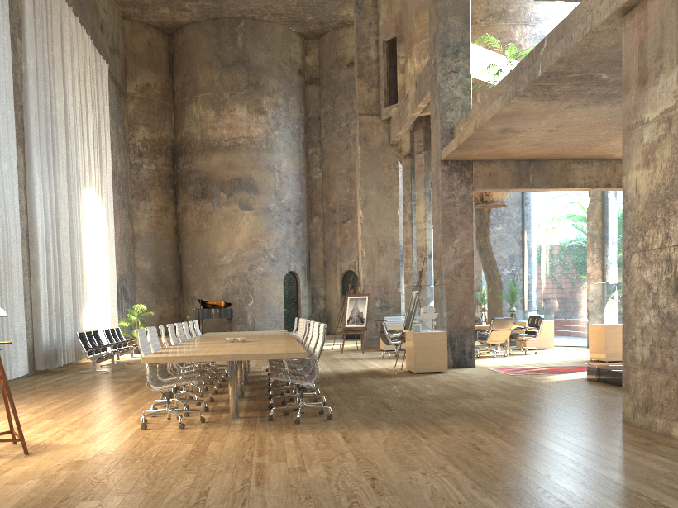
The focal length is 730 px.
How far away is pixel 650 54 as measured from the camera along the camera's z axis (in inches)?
263

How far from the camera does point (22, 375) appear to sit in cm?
1336

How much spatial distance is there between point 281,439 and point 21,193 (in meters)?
10.3

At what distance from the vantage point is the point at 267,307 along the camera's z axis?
1050 inches

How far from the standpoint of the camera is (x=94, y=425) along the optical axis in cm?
756

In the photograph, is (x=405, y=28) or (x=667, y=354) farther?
(x=405, y=28)

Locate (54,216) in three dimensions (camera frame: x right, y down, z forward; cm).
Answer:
(-613, -80, 1600)

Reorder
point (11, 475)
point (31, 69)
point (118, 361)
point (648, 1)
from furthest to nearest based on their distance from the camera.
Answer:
point (118, 361), point (31, 69), point (648, 1), point (11, 475)

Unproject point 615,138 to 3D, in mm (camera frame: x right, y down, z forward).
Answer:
(4541, -1872, 12281)

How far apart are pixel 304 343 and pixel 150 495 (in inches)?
226

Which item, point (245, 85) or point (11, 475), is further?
point (245, 85)

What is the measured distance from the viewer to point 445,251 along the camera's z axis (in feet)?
44.7

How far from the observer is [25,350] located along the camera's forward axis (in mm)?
13606

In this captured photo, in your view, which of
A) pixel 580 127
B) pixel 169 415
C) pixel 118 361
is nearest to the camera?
pixel 169 415

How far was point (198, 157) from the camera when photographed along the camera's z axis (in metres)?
27.2

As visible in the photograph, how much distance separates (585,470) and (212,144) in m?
23.6

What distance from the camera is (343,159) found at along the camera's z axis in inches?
1101

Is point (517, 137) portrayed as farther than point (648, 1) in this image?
Yes

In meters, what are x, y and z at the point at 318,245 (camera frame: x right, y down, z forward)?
(-0.79, -0.29, 28.88)

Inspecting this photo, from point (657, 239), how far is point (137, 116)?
2340 cm

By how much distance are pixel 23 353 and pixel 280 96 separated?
1650 centimetres

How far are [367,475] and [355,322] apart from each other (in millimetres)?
13715

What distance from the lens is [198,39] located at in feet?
90.0
